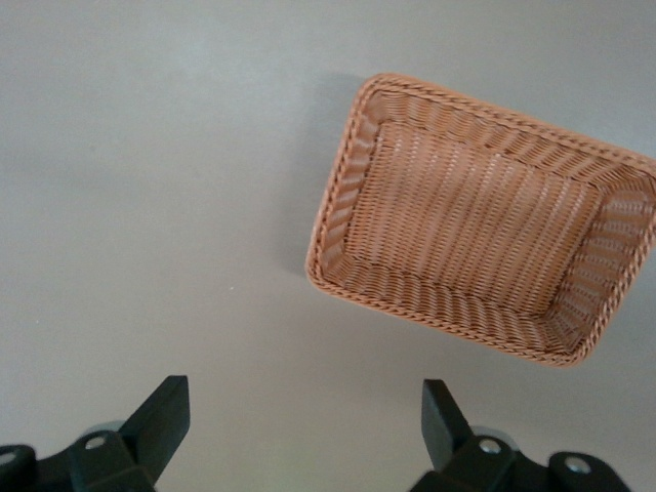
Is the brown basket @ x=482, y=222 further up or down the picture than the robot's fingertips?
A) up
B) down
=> A
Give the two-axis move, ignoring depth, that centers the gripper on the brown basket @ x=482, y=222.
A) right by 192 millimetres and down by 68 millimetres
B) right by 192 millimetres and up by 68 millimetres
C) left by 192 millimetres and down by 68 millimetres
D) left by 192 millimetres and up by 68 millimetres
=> B
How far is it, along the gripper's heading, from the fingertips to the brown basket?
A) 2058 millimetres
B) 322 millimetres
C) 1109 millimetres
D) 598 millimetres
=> B
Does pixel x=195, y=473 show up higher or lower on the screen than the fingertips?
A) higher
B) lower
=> B
